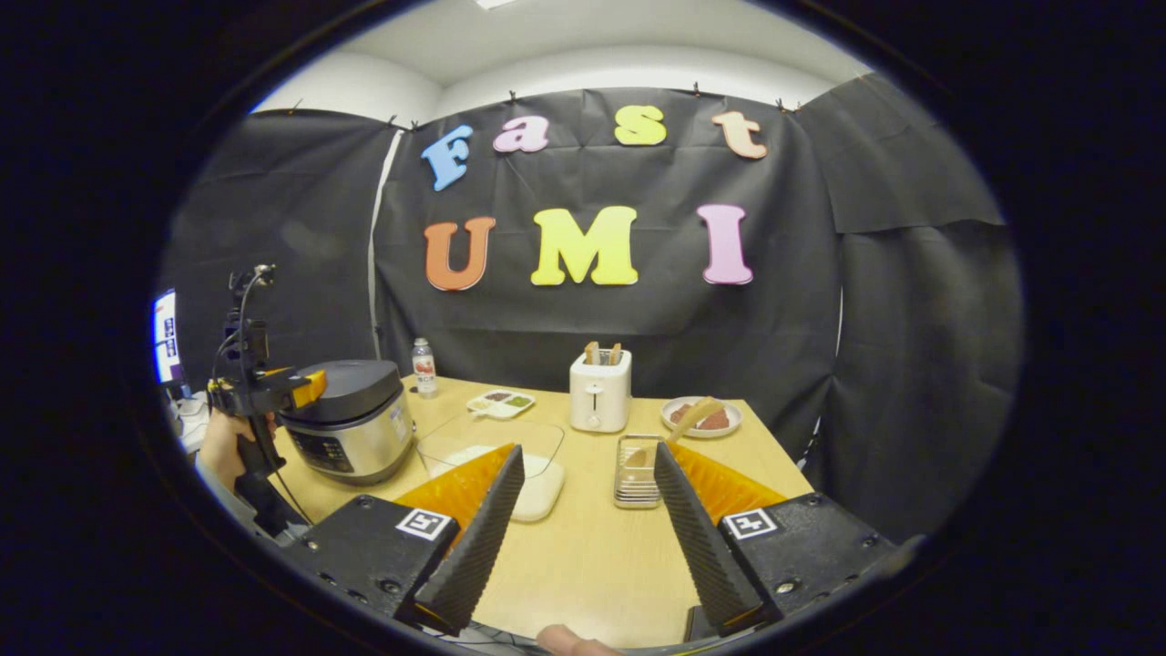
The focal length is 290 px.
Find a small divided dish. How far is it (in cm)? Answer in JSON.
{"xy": [499, 404], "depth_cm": 76.7}
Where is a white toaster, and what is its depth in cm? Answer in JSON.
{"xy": [601, 381], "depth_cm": 60.6}
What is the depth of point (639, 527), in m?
0.318
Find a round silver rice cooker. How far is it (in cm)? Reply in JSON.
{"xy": [350, 431], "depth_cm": 30.1}
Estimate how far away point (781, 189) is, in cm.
75.4
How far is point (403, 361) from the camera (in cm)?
108.9
